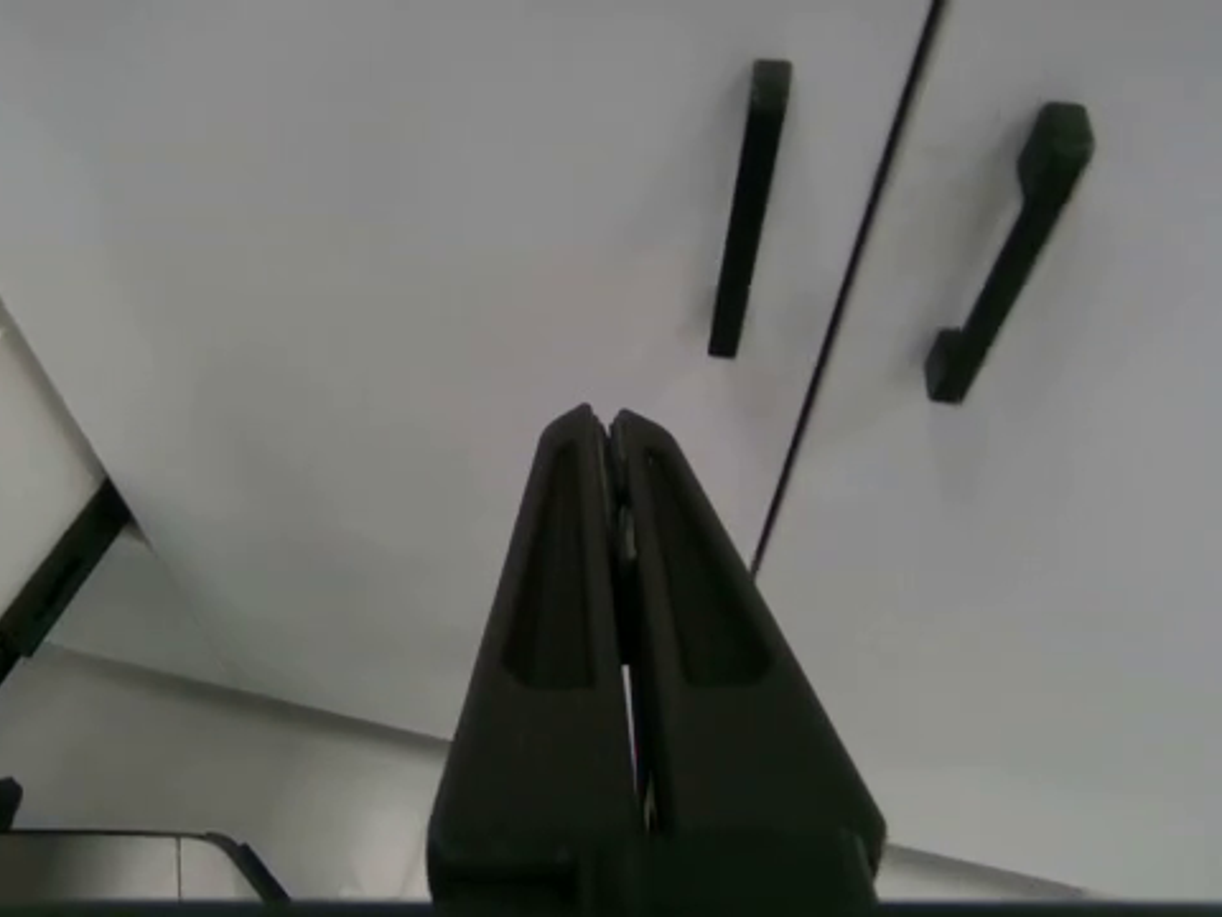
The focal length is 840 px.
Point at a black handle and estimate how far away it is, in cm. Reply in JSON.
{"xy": [1057, 149], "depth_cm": 20.3}
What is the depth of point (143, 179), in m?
0.315
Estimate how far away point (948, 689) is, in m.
0.439
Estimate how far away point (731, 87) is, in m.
0.235
